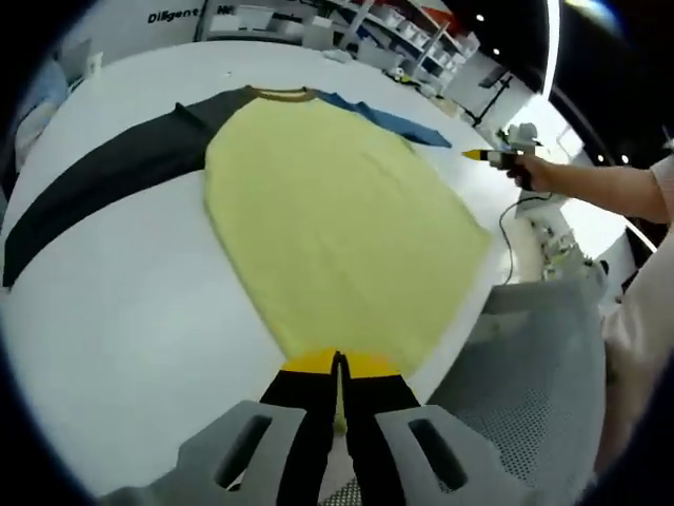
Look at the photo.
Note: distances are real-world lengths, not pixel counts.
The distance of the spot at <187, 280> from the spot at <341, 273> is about 11.6 centimetres.
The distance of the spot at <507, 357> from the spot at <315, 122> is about 38.3 centimetres.
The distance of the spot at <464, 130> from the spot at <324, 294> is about 135.0 centimetres.
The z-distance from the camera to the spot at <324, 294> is 16.1 centimetres.
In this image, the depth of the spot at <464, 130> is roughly 101.7 centimetres.
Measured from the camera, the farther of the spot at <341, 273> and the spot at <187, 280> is the spot at <341, 273>.
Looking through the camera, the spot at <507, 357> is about 16.3 centimetres away.
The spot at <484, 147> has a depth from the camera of 107.8 centimetres.
